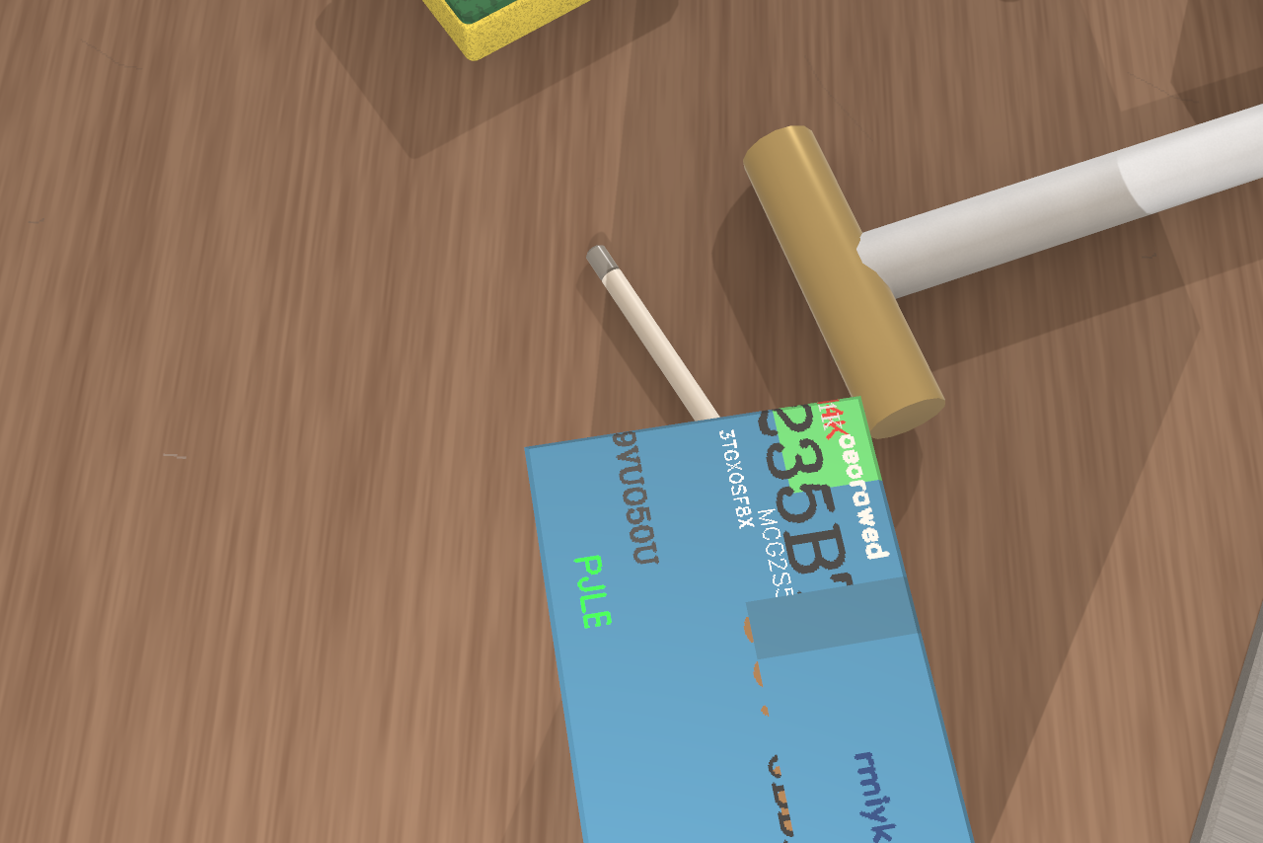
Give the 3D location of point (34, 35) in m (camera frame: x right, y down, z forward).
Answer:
(-0.226, -0.146, 0.516)

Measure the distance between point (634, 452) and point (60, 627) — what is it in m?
0.273

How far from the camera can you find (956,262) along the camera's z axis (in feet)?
1.513

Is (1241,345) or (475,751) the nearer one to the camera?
(475,751)

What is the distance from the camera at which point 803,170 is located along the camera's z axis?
46.6 centimetres

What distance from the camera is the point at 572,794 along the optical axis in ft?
1.350

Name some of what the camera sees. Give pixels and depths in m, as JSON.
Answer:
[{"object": "hammer", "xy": [962, 240], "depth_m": 0.459}]

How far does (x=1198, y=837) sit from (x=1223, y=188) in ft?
0.734

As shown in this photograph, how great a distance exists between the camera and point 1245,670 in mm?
423

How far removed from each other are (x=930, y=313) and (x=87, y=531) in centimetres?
29.1

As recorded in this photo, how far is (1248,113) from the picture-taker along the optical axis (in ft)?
1.580

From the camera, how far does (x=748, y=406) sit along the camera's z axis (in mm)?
461

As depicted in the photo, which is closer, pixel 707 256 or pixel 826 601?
pixel 826 601

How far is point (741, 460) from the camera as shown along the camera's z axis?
23.2cm

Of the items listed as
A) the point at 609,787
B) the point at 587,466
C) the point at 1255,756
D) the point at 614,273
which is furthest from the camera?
the point at 614,273

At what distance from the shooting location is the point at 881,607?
22.2cm

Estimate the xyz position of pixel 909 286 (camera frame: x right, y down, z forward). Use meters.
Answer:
(0.094, -0.045, 0.462)
